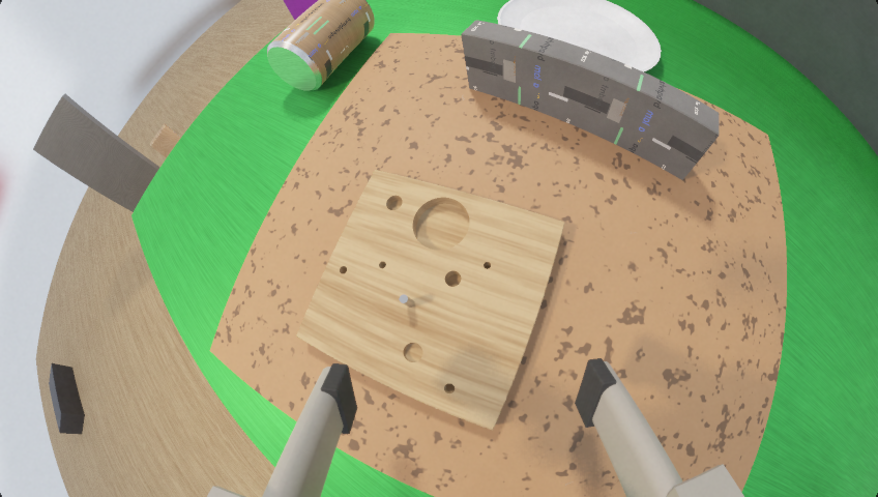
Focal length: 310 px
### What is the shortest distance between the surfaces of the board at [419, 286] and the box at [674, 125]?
8.9 centimeters

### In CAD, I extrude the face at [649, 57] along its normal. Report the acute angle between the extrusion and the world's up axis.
30 deg

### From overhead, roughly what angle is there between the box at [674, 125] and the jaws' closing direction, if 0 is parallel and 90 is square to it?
32 deg

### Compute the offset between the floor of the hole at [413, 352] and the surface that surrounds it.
0.4 centimeters

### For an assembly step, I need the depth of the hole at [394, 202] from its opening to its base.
0.7 centimeters

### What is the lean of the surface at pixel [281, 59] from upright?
0 deg

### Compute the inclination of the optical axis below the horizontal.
68 deg

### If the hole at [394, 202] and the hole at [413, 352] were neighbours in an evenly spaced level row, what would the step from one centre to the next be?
9.6 centimeters

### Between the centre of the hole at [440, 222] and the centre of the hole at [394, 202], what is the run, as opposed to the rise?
3.5 centimeters

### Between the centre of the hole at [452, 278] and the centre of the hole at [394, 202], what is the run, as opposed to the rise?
6.5 centimeters

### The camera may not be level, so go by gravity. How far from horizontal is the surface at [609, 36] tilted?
0 deg

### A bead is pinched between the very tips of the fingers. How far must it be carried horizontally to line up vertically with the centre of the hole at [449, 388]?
1.5 centimeters

